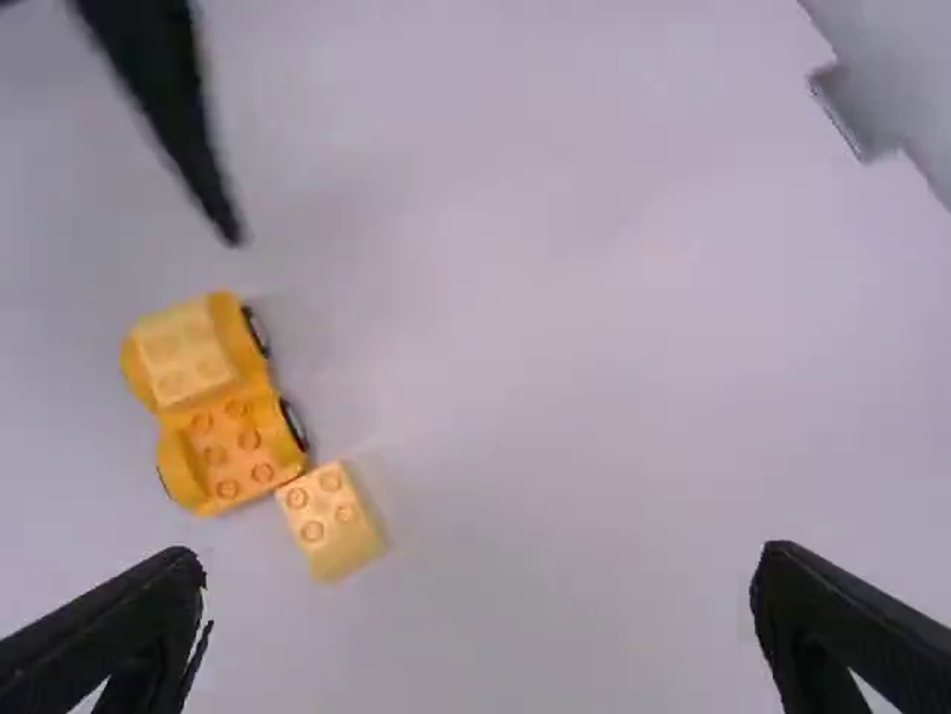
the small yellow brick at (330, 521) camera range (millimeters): 256
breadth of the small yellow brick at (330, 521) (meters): 0.034
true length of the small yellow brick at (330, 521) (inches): 1.9
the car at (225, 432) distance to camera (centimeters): 25.9
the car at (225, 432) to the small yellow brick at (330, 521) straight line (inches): 2.4
